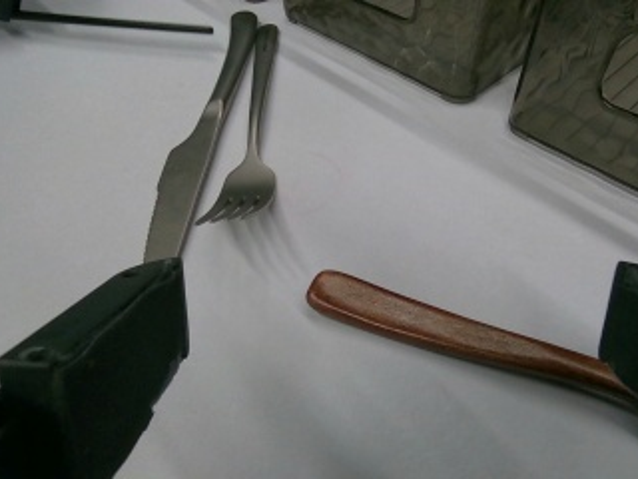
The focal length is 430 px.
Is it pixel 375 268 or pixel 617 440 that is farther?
pixel 375 268

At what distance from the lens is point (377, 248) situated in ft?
0.541

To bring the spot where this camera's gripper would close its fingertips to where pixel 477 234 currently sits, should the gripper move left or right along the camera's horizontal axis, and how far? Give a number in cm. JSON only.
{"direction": "right", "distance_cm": 4.5}

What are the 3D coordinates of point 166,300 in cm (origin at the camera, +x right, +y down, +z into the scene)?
(-2.7, 1.1, 7.9)

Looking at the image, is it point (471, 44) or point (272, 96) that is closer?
point (471, 44)

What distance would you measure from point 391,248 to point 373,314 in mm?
32

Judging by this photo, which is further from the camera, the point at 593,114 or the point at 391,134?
the point at 391,134

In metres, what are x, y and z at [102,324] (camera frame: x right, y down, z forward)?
(-0.030, 0.012, 0.063)

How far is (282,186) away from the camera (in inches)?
7.51

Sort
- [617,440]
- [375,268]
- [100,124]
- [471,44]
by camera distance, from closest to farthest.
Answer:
1. [617,440]
2. [375,268]
3. [471,44]
4. [100,124]

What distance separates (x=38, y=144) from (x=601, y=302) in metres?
0.261

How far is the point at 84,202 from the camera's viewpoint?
0.645 feet

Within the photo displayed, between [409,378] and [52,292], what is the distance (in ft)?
0.438

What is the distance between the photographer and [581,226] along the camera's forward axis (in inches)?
6.33

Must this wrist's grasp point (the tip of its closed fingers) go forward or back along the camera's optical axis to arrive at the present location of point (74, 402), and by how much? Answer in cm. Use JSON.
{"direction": "back", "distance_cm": 5.5}

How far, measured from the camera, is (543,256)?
6.08 inches

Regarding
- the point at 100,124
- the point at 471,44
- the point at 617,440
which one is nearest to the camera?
the point at 617,440

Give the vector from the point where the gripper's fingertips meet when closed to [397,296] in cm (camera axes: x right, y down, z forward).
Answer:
(1.0, 1.3, 3.3)

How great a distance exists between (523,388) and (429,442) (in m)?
0.033

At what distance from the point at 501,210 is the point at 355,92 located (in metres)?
0.104

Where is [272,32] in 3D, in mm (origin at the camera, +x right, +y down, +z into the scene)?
(-29, -129, 273)

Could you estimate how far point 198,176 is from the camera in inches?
7.65

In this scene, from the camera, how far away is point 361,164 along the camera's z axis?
0.639 ft

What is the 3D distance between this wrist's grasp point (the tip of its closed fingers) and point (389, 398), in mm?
45

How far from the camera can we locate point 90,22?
0.988ft

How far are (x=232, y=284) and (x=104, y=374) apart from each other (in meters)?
0.099

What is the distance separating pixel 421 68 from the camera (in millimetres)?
220
